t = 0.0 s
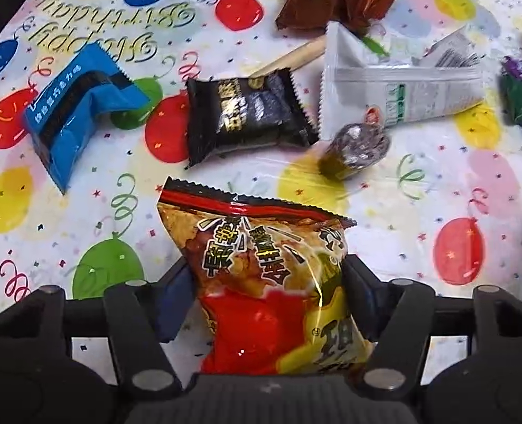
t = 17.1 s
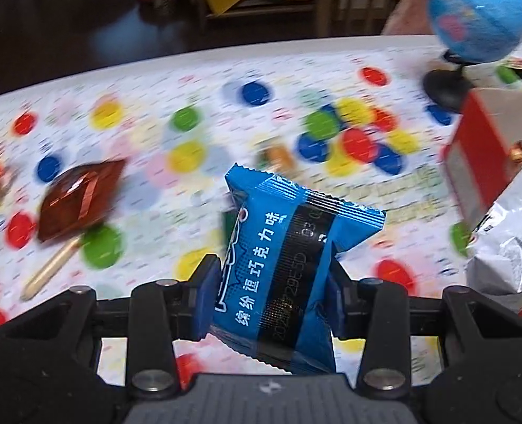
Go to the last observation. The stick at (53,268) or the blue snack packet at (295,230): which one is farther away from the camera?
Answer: The farther one is the stick.
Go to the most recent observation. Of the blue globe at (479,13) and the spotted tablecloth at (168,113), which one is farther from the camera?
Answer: The spotted tablecloth sits farther back.
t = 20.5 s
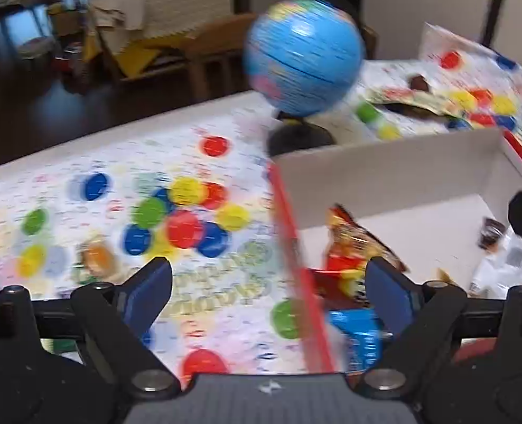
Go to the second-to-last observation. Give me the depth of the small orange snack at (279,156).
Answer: 390 mm, roughly.
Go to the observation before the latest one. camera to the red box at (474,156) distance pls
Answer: I'd estimate 348 mm.
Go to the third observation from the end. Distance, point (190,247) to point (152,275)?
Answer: Just about 85 mm.
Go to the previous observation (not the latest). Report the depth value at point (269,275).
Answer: The depth is 134 mm.
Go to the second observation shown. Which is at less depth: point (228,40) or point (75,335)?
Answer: Going with point (75,335).
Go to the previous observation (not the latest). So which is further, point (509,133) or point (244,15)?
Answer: Point (244,15) sits farther back.
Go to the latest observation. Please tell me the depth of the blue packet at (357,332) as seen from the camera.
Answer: Roughly 300 mm from the viewpoint.
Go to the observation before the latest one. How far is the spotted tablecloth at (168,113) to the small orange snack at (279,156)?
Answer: Roughly 174 mm.
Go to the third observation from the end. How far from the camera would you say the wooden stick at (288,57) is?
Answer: Roughly 258 mm from the viewpoint.
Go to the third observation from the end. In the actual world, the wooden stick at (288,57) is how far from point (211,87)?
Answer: Best guess: 72 mm.
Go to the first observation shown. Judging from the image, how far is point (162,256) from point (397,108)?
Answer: The distance is about 166 mm.
